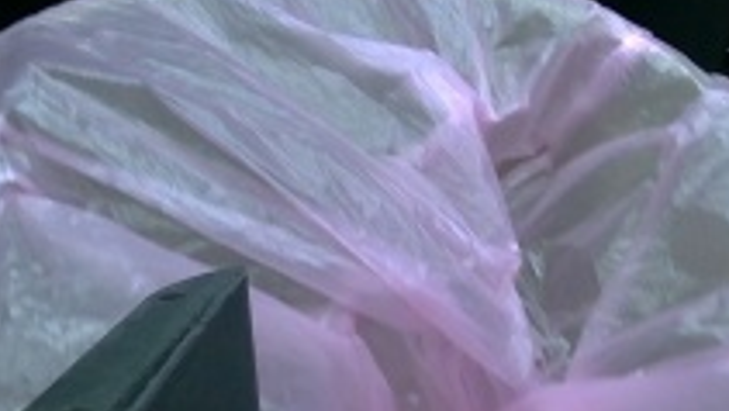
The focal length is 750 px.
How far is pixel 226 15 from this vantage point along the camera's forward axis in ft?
0.72

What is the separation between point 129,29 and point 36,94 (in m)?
0.04

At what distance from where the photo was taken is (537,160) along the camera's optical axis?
0.24m

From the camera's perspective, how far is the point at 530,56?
23.1cm

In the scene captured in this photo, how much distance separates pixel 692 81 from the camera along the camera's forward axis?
8.14 inches

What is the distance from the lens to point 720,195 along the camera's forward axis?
177 mm

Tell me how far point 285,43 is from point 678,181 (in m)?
0.11

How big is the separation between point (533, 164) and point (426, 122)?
0.05 meters

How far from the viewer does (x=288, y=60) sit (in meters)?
0.21

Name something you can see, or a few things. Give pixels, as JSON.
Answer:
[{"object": "pink bag", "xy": [402, 288]}]

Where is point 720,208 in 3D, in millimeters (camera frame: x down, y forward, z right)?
(1, 175, 88)

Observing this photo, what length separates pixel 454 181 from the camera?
200mm

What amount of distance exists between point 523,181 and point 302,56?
7.8 centimetres

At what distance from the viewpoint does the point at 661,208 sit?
18.8 centimetres

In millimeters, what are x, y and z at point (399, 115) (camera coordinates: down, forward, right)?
(-25, 210, 10)
